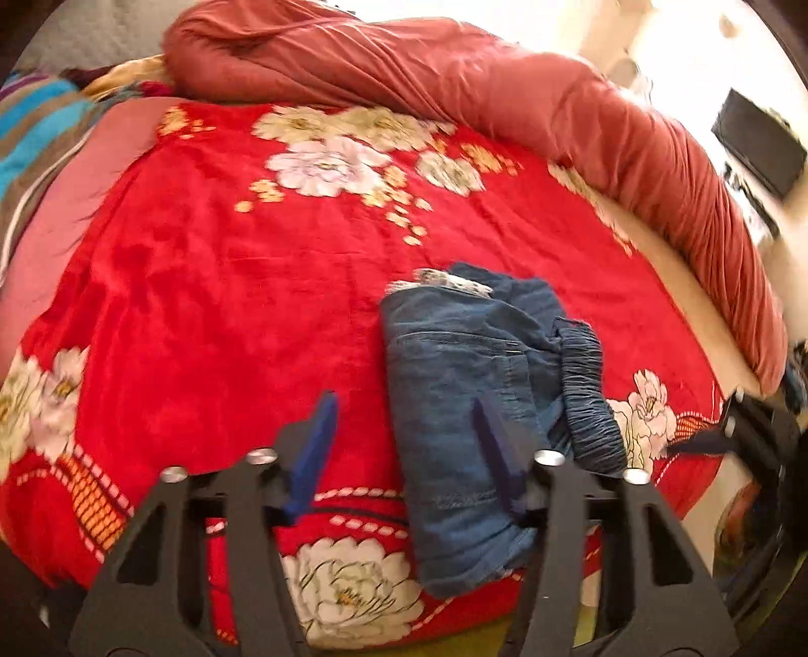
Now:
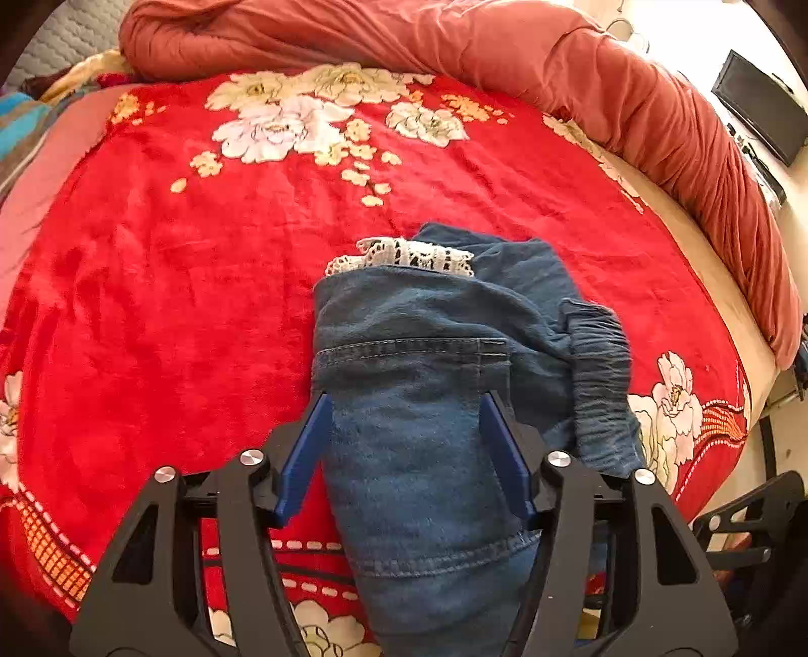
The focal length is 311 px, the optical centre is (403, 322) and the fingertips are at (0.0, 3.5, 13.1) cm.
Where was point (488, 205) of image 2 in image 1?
[500, 248]
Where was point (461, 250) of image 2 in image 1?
[483, 285]
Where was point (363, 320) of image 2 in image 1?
[427, 319]
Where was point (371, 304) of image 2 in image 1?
[432, 310]
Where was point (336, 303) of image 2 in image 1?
[405, 308]
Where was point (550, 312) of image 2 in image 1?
[546, 327]
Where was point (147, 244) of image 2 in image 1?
[218, 253]
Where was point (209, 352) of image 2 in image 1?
[290, 344]
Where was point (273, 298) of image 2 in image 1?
[342, 309]
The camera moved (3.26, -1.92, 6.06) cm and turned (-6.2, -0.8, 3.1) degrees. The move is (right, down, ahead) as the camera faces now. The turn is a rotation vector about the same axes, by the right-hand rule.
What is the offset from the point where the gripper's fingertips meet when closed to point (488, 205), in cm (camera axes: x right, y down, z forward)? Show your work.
In image 1: (500, 248)
Lens distortion: small
With the camera's turn undone = (500, 248) rotated by (6.2, 0.8, -3.1) degrees = (503, 205)
Shift in x = 503 − 488 = 15 px
Pixels from centre = 503 − 403 = 100 px
Depth = (focal length × move right − pixels from centre × move ahead) / shift = (311 × 3.26 − 100 × 6.06) / 15 = (1013.86 − 606) / 15 = 407.86 / 15 = 27.2 cm
Right of the camera ≈ 8.1 cm
Down from the camera ≈ -11.1 cm
Offset = (right, down, depth) − fingertips = (8.1, -11.1, 27.2) − (0.0, 3.5, 13.1) = (8.1, -14.6, 14.1) cm
If I closed now, would that point be between the fingertips? no
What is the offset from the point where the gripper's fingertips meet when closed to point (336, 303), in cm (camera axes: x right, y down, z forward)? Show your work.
In image 1: (405, 308)
Lens distortion: small
With the camera's turn undone = (405, 308) rotated by (6.2, 0.8, -3.1) degrees = (408, 274)
Shift in x = 408 − 336 = 72 px
Pixels from centre = 408 − 403 = 5 px
Depth = (focal length × move right − pixels from centre × move ahead) / shift = (311 × 3.26 − 5 × 6.06) / 72 = (1013.86 − 30.3) / 72 = 983.56 / 72 = 13.7 cm
Right of the camera = (x − centre x) × depth / focal length = (336 − 403) × 13.7 / 311 = -3.0 cm
Down from the camera = (y − centre y) × depth / focal length = (303 − 322) × 13.7 / 311 = -0.8 cm
Offset = (right, down, depth) − fingertips = (-3.0, -0.8, 13.7) − (0.0, 3.5, 13.1) = (-3.0, -4.3, 0.6) cm
If I closed now, would that point be between the fingertips? no
